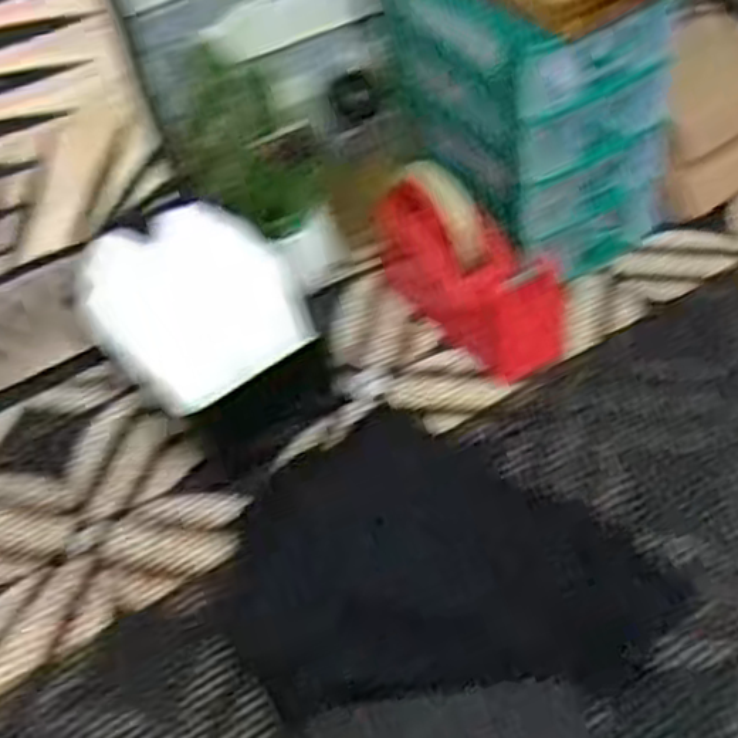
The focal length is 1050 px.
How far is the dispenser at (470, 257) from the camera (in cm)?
75.0
